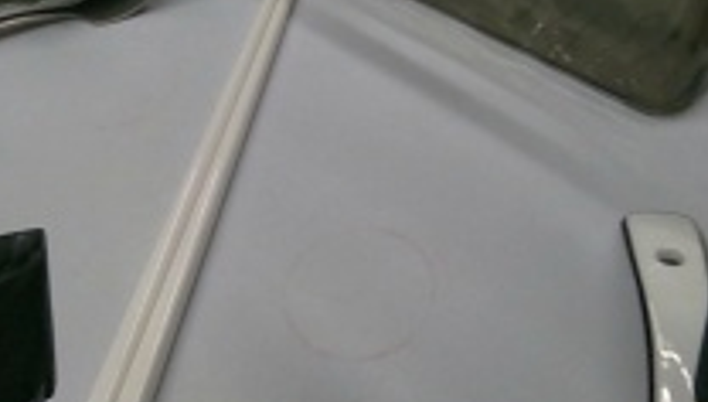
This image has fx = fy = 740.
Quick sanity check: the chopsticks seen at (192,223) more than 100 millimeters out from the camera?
yes
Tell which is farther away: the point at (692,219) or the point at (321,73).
The point at (321,73) is deeper.
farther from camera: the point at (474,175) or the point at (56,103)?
The point at (56,103) is deeper.
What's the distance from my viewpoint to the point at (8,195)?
It's 230 millimeters away.
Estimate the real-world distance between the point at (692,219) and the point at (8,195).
Somewhere around 199 millimeters.
